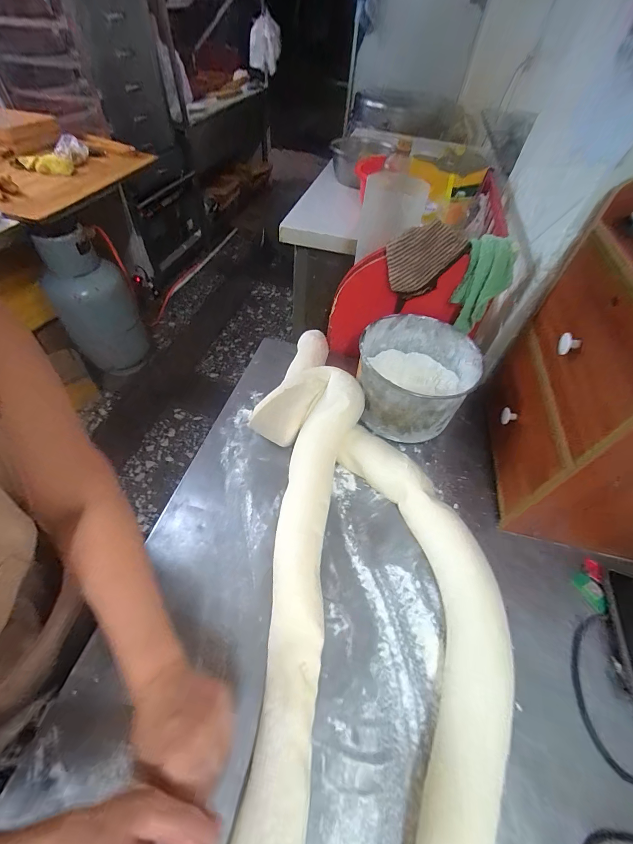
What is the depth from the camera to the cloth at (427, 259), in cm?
57.2
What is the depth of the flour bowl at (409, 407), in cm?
63.1
